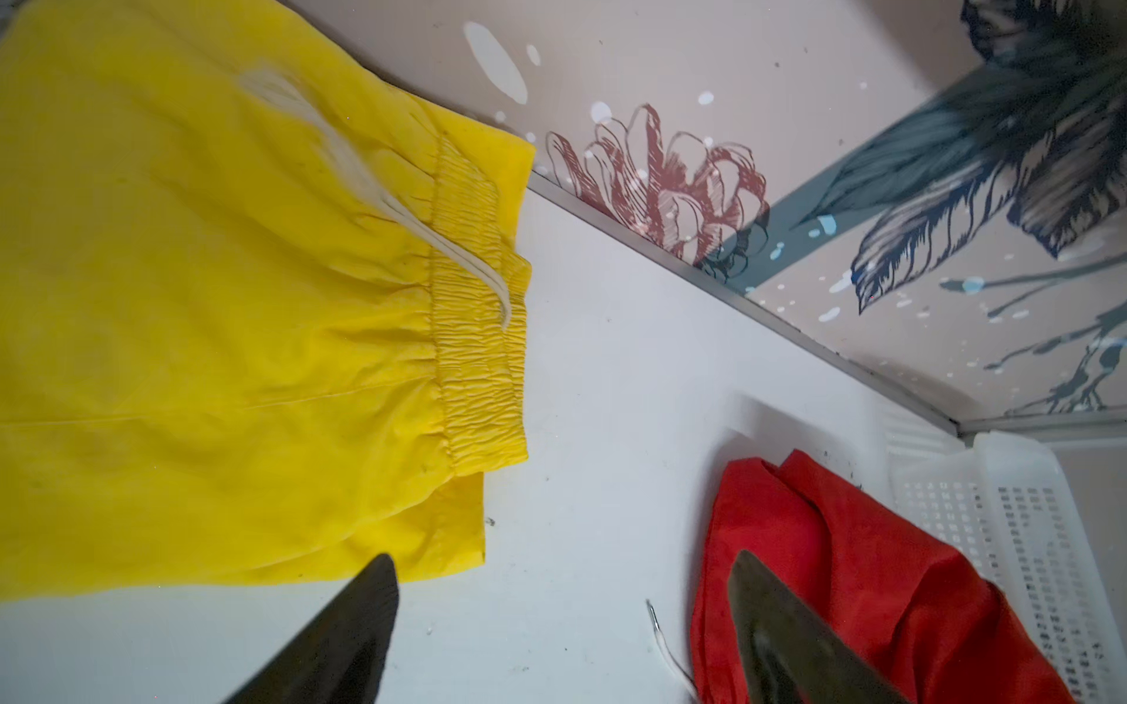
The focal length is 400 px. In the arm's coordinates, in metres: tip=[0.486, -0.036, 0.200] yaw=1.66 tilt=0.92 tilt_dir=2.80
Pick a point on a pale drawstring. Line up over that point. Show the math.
Pale drawstring: at (267, 84)
Going straight down, the gripper lands at: (421, 529)
Gap right in the picture ≈ -0.110 m
Gap up in the picture ≈ 0.211 m
Picture right, in the arm's axes = (cos(yaw), sin(yaw)) = (cos(1.66), sin(1.66)) = (-0.089, 0.996)
Picture up, in the arm's axes = (-sin(yaw), cos(yaw)) = (-0.996, -0.089)
Move = gap right × picture right + gap up × picture up = -0.110 × (-0.089, 0.996) + 0.211 × (-0.996, -0.089) = (-0.200, -0.128) m
New position = tip + move = (0.486, -0.036) + (-0.200, -0.128) = (0.286, -0.164) m
Distance to move = √((-0.200)² + (-0.128)²) = 0.237 m
Already lined up (within 0.02 m)? 0.237 ≥ 0.02, so no
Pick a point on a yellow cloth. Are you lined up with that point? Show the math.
Yellow cloth: at (264, 372)
Going straight down, the gripper lands at: (421, 529)
Gap right in the picture ≈ -0.086 m
Gap up in the picture ≈ 0.072 m
Picture right, in the arm's axes = (cos(yaw), sin(yaw)) = (cos(1.66), sin(1.66)) = (-0.089, 0.996)
Picture up, in the arm's axes = (-sin(yaw), cos(yaw)) = (-0.996, -0.089)
Move = gap right × picture right + gap up × picture up = -0.086 × (-0.089, 0.996) + 0.072 × (-0.996, -0.089) = (-0.064, -0.092) m
New position = tip + move = (0.486, -0.036) + (-0.064, -0.092) = (0.422, -0.128) m
Distance to move = √((-0.064)² + (-0.092)²) = 0.112 m
Lined up (within 0.02 m)? 0.112 ≥ 0.02, so no
